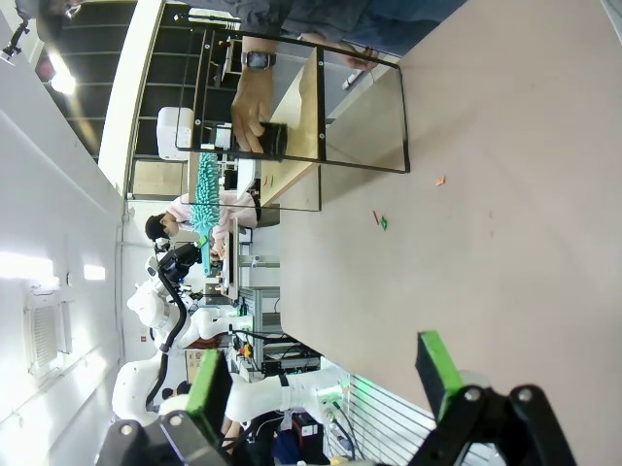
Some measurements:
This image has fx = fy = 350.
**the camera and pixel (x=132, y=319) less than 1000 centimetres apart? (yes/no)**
Yes

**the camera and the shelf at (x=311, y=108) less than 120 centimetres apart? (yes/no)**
Yes

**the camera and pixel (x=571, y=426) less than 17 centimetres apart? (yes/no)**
No

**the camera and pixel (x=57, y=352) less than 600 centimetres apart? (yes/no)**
Yes

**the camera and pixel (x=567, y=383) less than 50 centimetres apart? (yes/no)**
Yes

